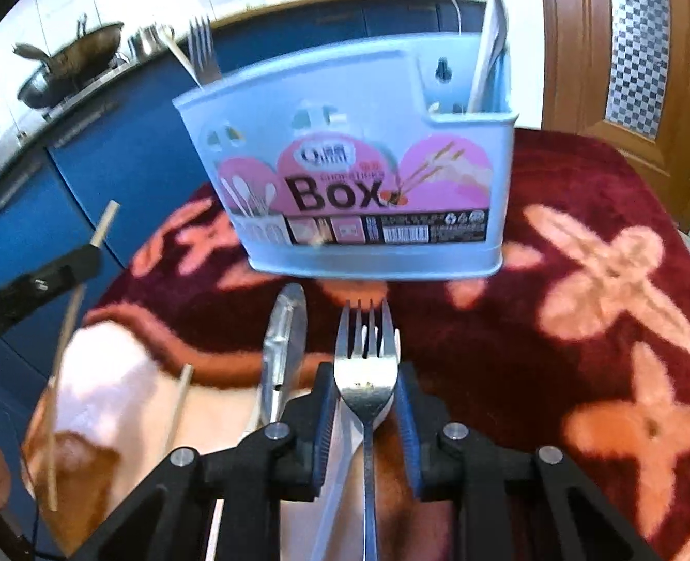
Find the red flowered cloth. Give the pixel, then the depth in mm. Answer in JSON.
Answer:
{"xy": [594, 346], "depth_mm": 133}

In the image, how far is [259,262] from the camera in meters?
0.24

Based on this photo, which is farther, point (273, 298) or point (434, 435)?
point (273, 298)

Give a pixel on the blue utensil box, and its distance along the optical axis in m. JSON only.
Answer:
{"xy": [362, 175], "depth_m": 0.155}

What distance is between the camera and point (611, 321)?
14.1cm

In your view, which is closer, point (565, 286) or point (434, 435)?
point (434, 435)

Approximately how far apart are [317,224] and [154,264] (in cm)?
20.6

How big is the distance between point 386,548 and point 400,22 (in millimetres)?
1151

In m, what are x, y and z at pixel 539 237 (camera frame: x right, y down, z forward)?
(0.144, -0.034, 0.203)

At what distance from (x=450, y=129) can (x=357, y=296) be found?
0.373 ft

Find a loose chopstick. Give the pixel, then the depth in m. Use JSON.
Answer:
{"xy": [180, 399], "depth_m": 0.163}

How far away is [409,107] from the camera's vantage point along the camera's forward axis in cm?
12.4

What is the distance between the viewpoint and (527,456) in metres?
0.06

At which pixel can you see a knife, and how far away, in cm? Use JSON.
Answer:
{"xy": [282, 352], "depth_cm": 16.8}

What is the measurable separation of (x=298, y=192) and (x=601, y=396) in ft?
0.64

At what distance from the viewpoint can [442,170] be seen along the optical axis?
0.477ft

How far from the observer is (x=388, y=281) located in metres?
0.20

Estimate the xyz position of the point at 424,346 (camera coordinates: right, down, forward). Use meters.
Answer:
(0.042, 0.035, 0.161)

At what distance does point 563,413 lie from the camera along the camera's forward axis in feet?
0.37

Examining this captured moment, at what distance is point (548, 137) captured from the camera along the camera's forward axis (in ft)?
1.02

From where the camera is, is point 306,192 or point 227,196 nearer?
point 306,192
